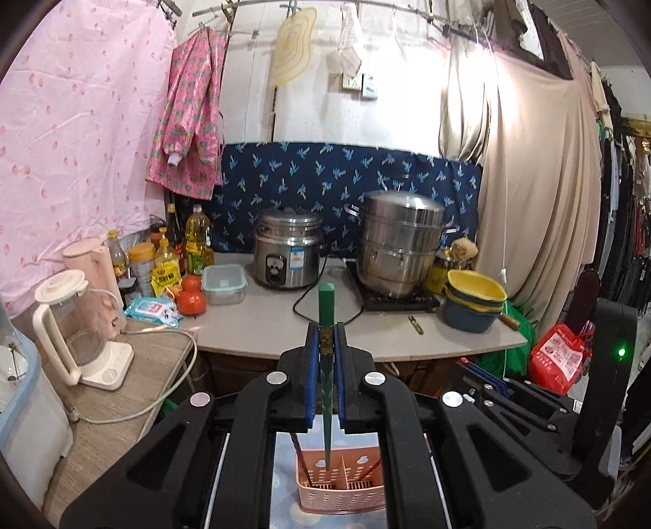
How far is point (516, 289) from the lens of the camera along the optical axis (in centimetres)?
105.3

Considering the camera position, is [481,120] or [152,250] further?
[481,120]

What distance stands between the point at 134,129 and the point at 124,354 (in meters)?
0.77

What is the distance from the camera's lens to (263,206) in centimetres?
103.8

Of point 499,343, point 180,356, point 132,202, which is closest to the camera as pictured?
point 180,356

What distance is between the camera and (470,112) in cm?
86.0

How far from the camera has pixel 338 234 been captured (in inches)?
44.07

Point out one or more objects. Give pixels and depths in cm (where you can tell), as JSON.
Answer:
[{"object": "pink slotted basket", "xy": [342, 486]}, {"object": "counter", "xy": [366, 333], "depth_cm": 68.9}, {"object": "kettle", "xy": [73, 325]}, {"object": "tomato", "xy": [191, 300], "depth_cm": 65.3}, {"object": "steel steamer pot", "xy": [401, 240], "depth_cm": 71.4}, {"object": "green chopstick", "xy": [327, 391]}]

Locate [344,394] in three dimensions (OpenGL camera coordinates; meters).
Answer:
(0.006, -0.043, -0.074)

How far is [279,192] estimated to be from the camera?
39.81 inches

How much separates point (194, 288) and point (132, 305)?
22.1 cm

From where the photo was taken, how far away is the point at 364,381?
0.248 ft

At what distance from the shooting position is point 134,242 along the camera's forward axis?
0.76m

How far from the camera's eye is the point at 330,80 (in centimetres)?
92.6

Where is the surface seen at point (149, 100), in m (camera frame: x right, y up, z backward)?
(-0.676, 0.625, -0.618)

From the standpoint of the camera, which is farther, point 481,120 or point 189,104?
point 481,120

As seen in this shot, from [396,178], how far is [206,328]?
91.9cm

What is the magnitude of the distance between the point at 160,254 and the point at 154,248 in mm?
35
